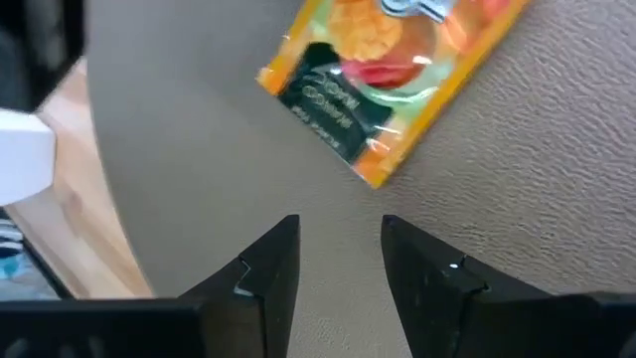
Input: Looking at this photo, is pixel column 138, row 234 or pixel column 565, row 211 farther from where the picture was taken?
(A) pixel column 565, row 211 (B) pixel column 138, row 234
Output: B
Input: Estimate the distance between the camera and pixel column 25, row 22.
(A) 9.7 centimeters (B) 17.8 centimeters
Output: A
Input: Guess how far pixel column 607, row 147 is from the lens.
(A) 58.8 centimeters (B) 30.6 centimeters (C) 16.0 centimeters (D) 8.3 centimeters
Output: D
